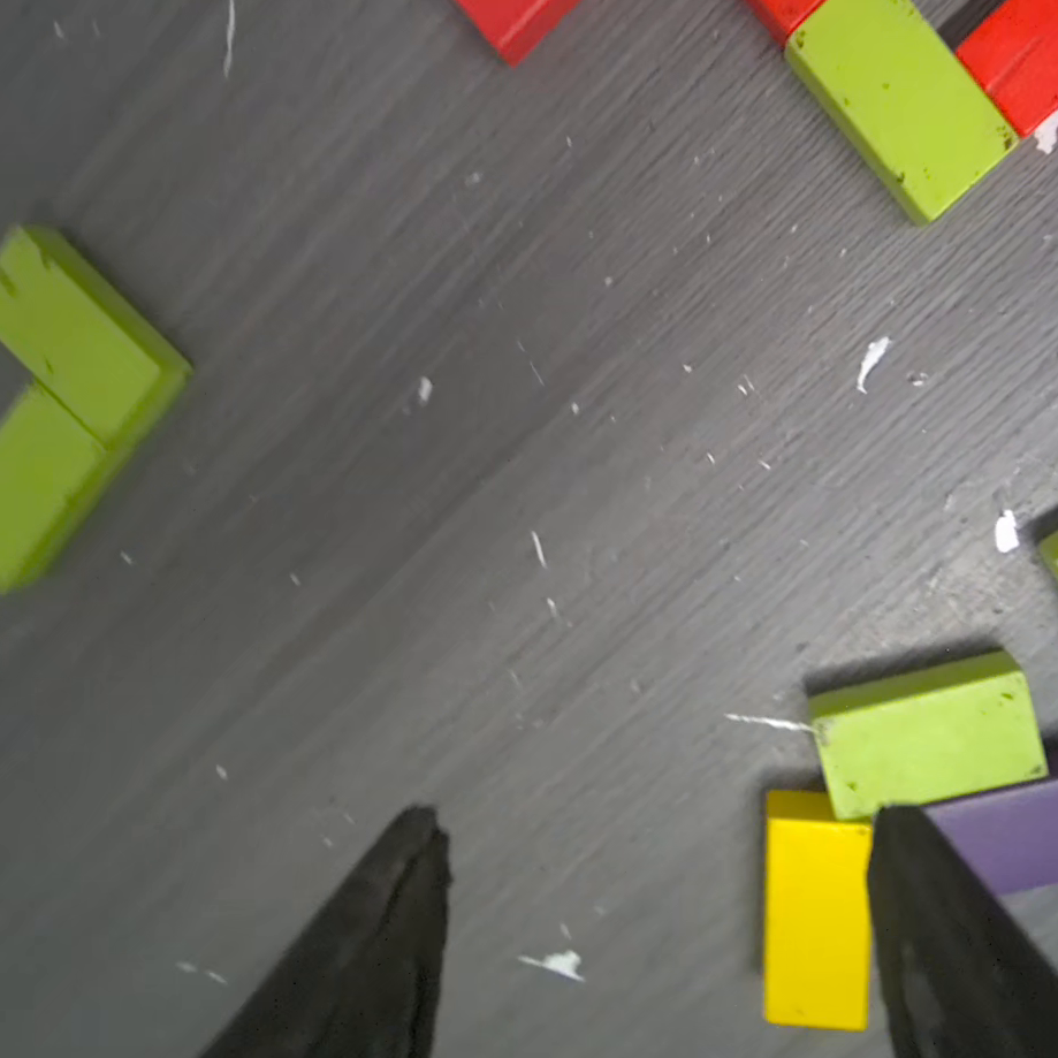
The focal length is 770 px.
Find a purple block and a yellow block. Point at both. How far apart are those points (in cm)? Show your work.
Purple block: pixel (1034, 834), depth ≈ 21.5 cm
Yellow block: pixel (820, 847), depth ≈ 22.2 cm
Difference across the image ≈ 5.9 cm
Depth difference = 22.2 - 21.5 = 0.7 cm
Total distance = sqrt(difference across the image^2 + depth difference^2) = sqrt(5.9^2 + 0.7^2) = 5.9 cm
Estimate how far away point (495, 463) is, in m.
0.237
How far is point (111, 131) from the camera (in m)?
0.242
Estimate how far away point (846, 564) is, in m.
0.229
